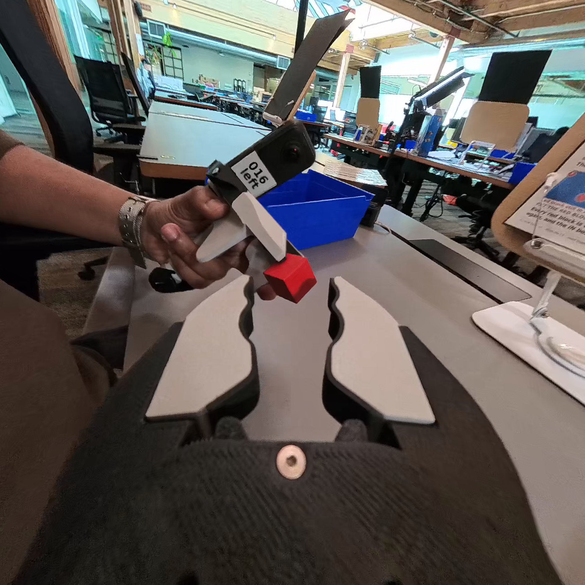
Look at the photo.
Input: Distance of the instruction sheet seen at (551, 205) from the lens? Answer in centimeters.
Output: 29.8 centimeters.
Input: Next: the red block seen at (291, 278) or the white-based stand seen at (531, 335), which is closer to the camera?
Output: Pretty sure it's the red block.
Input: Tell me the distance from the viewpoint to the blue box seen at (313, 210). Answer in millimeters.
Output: Estimated at 436 millimeters.
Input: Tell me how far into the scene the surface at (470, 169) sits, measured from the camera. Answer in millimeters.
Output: The depth is 1627 millimeters.
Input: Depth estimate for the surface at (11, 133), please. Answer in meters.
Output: That's 3.154 meters.
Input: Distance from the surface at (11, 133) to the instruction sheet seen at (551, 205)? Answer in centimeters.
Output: It comes to 522.7 centimeters.
